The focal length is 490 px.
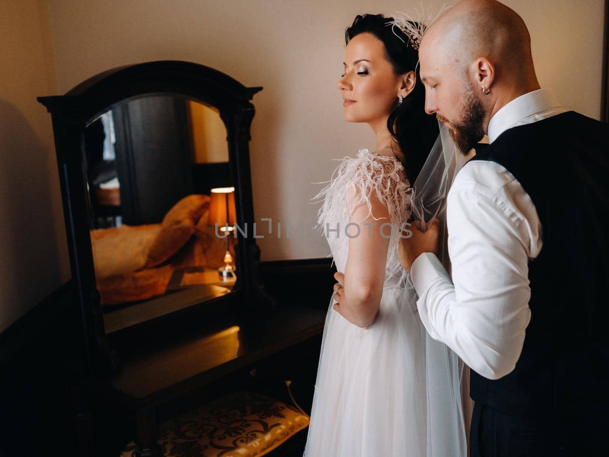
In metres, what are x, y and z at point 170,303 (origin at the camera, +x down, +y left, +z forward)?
(0.28, 0.50, 1.84)

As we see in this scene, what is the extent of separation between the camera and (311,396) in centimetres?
239

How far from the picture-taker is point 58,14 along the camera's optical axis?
1.87 metres

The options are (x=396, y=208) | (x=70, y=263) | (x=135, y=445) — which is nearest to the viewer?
(x=396, y=208)

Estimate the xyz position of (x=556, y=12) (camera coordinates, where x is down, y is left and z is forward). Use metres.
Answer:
(-1.04, -1.21, 2.32)

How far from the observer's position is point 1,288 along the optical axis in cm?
152

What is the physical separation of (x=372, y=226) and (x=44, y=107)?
1.36 metres

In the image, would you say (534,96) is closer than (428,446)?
Yes

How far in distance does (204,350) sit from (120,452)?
48 cm

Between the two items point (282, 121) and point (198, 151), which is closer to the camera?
point (198, 151)

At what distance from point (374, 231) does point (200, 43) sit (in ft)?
4.37

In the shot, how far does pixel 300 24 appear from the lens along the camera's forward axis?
86.1 inches

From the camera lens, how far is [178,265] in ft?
6.18

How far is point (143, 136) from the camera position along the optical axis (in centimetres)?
176

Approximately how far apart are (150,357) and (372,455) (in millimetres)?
807

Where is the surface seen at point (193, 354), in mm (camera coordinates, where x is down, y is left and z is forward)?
(430, 378, 1666)

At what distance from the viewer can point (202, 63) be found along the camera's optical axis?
6.80 feet

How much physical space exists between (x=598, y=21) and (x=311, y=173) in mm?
1589

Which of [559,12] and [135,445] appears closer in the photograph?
[135,445]

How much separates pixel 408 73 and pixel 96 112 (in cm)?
95

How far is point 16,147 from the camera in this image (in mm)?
1631

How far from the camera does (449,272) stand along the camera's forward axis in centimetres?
139

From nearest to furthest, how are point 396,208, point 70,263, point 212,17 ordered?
point 396,208, point 70,263, point 212,17
